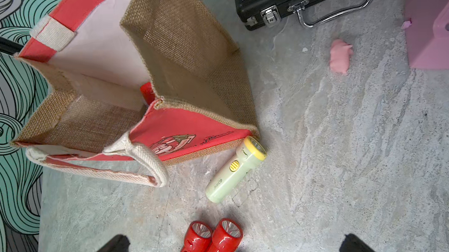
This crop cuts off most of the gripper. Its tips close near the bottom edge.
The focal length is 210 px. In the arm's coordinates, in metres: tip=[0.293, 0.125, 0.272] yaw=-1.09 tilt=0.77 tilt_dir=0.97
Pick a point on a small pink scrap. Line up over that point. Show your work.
Small pink scrap: pixel (341, 52)
Where the gripper would land: (301, 194)
Error right in the picture ≈ 0.072 m
Error up in the picture ≈ 0.195 m
Picture right, in the arm's axes = (cos(yaw), sin(yaw)) = (cos(-1.09), sin(-1.09)) = (0.462, -0.887)
Picture up, in the arm's axes = (-sin(yaw), cos(yaw)) = (0.887, 0.462)
Move = error right * picture right + error up * picture up = 0.072 * (0.462, -0.887) + 0.195 * (0.887, 0.462) = (0.206, 0.026) m
Target = tip + move = (0.293, 0.125) + (0.206, 0.026) = (0.499, 0.151) m
Distance to move = sqrt(0.206^2 + 0.026^2) = 0.208 m
Lined up before the move (within 0.02 m)? 0.208 >= 0.02, so no
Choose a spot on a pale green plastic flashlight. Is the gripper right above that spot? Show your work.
Pale green plastic flashlight: pixel (250, 153)
Where the gripper would land: (301, 194)
Error right in the picture ≈ -0.066 m
Error up in the picture ≈ 0.057 m
Picture right, in the arm's axes = (cos(yaw), sin(yaw)) = (cos(-1.09), sin(-1.09)) = (0.462, -0.887)
Picture up, in the arm's axes = (-sin(yaw), cos(yaw)) = (0.887, 0.462)
Move = error right * picture right + error up * picture up = -0.066 * (0.462, -0.887) + 0.057 * (0.887, 0.462) = (0.020, 0.085) m
Target = tip + move = (0.293, 0.125) + (0.020, 0.085) = (0.313, 0.210) m
Distance to move = sqrt(0.020^2 + 0.085^2) = 0.087 m
Lined up (within 0.02 m)? 0.087 >= 0.02, so no
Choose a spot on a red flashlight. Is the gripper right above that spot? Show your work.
Red flashlight: pixel (227, 235)
Where the gripper would land: (301, 194)
Error right in the picture ≈ -0.109 m
Error up in the picture ≈ -0.060 m
Picture right, in the arm's axes = (cos(yaw), sin(yaw)) = (cos(-1.09), sin(-1.09)) = (0.462, -0.887)
Picture up, in the arm's axes = (-sin(yaw), cos(yaw)) = (0.887, 0.462)
Move = error right * picture right + error up * picture up = -0.109 * (0.462, -0.887) + (-0.060) * (0.887, 0.462) = (-0.104, 0.069) m
Target = tip + move = (0.293, 0.125) + (-0.104, 0.069) = (0.189, 0.194) m
Distance to move = sqrt((-0.104)^2 + 0.069^2) = 0.125 m
Lined up (within 0.02 m)? 0.125 >= 0.02, so no
